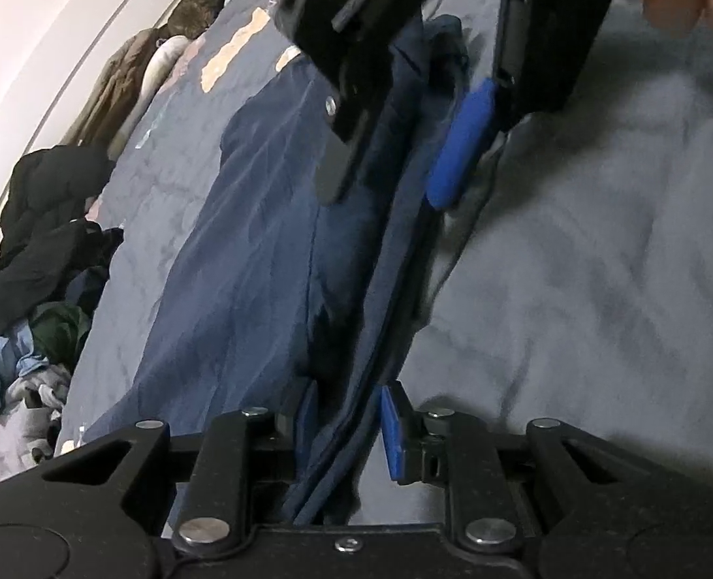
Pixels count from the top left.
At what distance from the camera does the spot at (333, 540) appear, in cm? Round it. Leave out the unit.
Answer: 6
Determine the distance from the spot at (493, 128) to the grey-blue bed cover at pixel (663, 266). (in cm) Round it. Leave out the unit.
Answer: 8
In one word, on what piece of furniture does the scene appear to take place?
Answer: Bed
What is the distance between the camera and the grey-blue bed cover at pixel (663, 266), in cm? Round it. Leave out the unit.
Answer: 13
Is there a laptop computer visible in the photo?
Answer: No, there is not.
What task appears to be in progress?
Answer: Folding a dark blue garment
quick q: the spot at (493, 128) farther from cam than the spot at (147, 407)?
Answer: no
